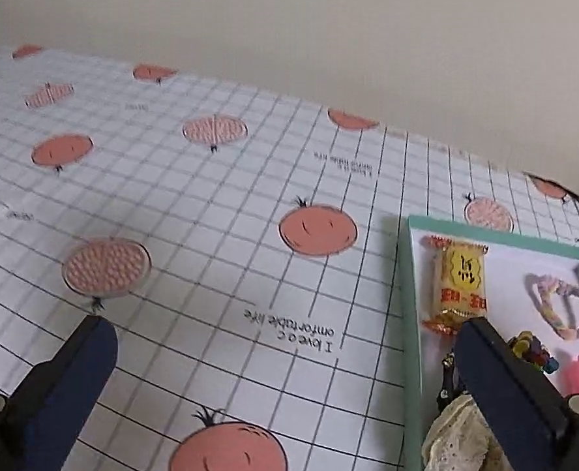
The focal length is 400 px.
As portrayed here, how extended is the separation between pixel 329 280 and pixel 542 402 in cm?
25.5

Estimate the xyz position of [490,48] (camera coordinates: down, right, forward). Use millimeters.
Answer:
(-237, 263, 431)

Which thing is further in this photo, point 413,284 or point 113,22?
point 113,22

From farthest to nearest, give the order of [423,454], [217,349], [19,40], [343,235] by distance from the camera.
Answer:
[19,40], [343,235], [217,349], [423,454]

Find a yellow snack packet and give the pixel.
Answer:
(460, 288)

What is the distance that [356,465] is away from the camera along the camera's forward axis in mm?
222

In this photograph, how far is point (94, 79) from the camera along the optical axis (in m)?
0.497

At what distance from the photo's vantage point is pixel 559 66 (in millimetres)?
412

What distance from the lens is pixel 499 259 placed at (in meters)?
0.356

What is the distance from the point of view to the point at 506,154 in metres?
0.513

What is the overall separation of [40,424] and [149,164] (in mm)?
354

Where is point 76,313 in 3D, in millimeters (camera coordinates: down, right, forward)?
(60, -157, 264)

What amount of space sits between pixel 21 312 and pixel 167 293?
0.120 m

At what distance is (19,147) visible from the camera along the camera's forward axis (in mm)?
378

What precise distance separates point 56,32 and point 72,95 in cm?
28.1

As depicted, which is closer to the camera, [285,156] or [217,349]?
[217,349]

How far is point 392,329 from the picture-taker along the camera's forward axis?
29.6 centimetres

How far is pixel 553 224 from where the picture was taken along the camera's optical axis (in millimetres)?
417

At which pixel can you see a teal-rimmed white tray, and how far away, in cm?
(412, 387), 24.6 cm
